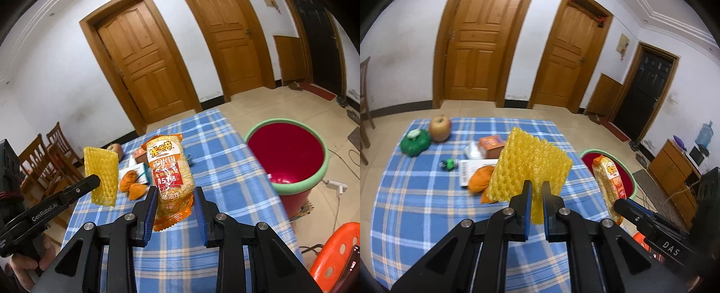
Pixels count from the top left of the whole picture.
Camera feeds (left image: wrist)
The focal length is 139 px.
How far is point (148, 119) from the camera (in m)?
2.120
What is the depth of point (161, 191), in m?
0.119
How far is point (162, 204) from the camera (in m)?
0.116
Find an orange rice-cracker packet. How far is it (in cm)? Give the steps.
Position in the image: (172, 178)
Edge pixels: (153, 183), (193, 177)
Size in the image = sqrt((193 - 153)^2 + (183 - 177)^2) = 40 px
Real size ≈ 3.7 cm
Distance = focal length * real size / size in the image = 139 * 3.7 / 40 = 12.9 cm
